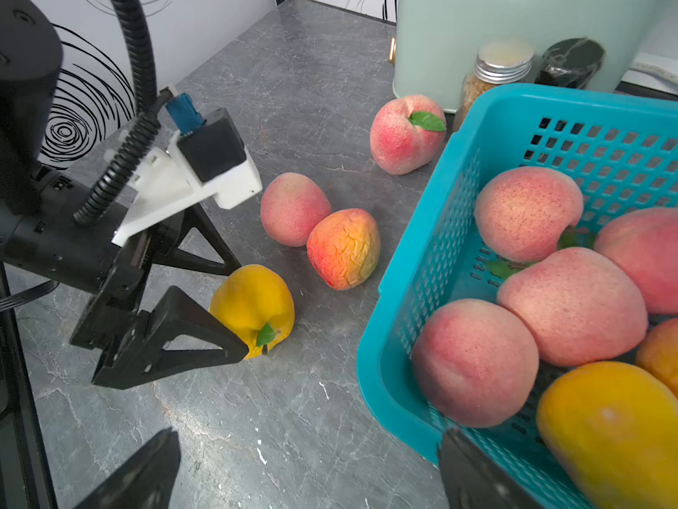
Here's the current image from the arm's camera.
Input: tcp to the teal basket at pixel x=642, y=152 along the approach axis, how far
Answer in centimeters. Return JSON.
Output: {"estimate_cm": 15.6}
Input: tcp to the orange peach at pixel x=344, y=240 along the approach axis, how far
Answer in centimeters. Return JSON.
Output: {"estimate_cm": 16.6}
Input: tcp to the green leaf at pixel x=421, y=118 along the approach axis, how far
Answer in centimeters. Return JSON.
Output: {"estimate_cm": 25.7}
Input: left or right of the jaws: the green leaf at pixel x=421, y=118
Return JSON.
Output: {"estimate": "right"}
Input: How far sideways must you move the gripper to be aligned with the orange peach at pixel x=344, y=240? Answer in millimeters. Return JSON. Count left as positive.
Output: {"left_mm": -29}
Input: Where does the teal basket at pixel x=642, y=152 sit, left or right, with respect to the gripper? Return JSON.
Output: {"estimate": "right"}
